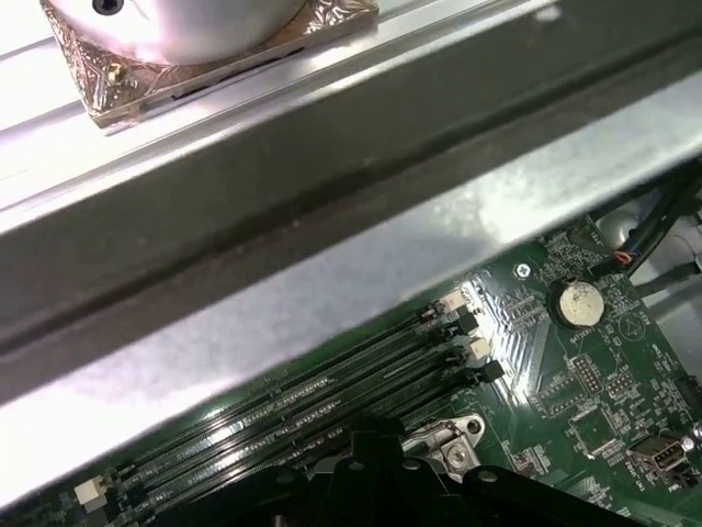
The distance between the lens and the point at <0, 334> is 32 millimetres.
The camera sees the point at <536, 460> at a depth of 180 millimetres.
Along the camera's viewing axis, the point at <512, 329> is 190 millimetres out.
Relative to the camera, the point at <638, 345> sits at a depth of 192 millimetres.
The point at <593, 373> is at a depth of 188 millimetres.
